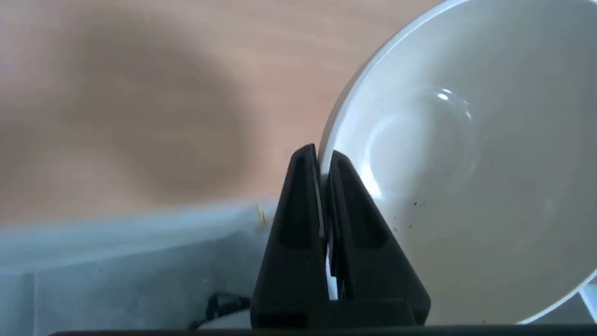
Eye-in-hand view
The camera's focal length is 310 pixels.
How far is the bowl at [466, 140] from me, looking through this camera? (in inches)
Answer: 6.4 inches
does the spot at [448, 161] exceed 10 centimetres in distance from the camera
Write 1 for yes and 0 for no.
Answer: 1
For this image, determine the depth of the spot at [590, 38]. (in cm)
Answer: 12.1 centimetres
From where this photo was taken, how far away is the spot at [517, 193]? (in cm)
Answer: 15.9 centimetres
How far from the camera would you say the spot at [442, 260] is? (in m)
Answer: 0.160 metres
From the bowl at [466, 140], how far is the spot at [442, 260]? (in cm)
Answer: 6.6 centimetres
